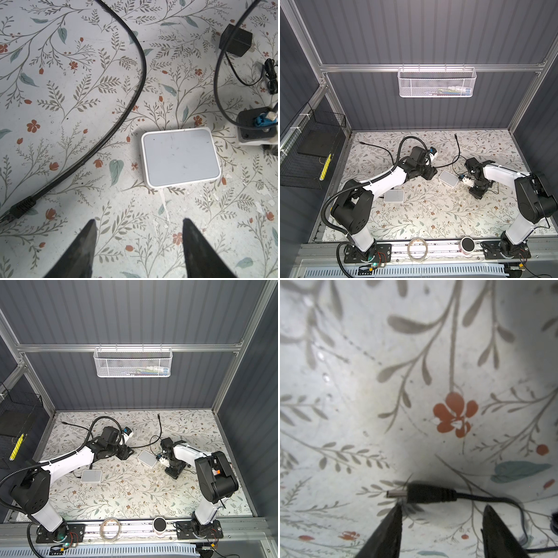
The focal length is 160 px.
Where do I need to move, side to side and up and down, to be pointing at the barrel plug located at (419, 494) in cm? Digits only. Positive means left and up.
(1.1, 1.8)
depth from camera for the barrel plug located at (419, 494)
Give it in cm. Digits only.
8.4
